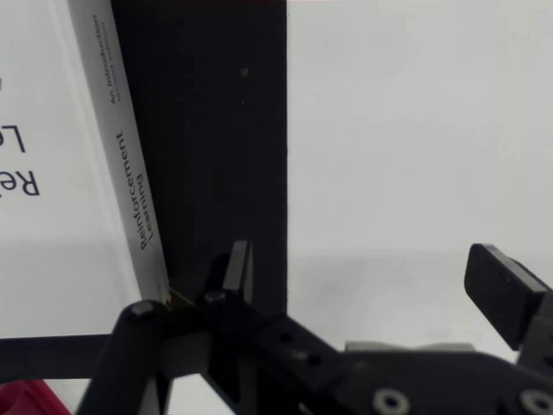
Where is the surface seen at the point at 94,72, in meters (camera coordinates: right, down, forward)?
(-0.072, -0.054, 0.157)

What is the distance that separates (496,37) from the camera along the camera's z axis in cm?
18.1

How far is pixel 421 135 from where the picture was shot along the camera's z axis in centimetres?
20.1

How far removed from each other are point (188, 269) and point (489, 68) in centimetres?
19.2

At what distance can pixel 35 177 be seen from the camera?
16.7cm

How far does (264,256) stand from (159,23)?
0.132 metres

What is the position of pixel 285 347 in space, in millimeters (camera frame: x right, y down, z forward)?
(2, 31, 88)

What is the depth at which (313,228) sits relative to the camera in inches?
8.85

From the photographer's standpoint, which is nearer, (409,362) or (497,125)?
(409,362)

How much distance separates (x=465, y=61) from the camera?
185mm

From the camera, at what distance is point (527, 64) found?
0.186 m

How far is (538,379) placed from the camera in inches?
2.96

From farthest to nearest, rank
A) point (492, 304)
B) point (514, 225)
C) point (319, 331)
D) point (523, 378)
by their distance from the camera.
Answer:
point (319, 331), point (514, 225), point (492, 304), point (523, 378)

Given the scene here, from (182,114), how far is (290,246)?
0.309ft

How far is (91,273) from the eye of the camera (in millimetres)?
188

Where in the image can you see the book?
(4,242)

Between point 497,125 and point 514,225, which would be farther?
point 514,225

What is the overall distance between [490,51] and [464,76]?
0.60 inches

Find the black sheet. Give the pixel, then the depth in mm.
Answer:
(211, 116), 196 mm
